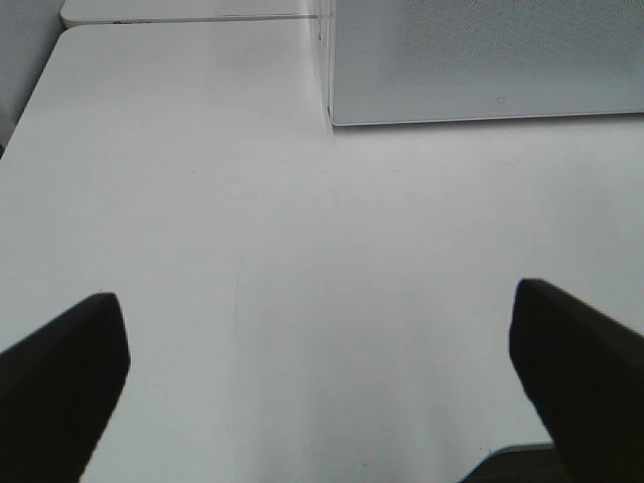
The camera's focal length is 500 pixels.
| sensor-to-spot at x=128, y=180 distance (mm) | 495 |
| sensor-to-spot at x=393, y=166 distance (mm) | 508 |
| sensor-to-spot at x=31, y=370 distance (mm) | 83 |
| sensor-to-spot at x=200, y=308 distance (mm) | 403 |
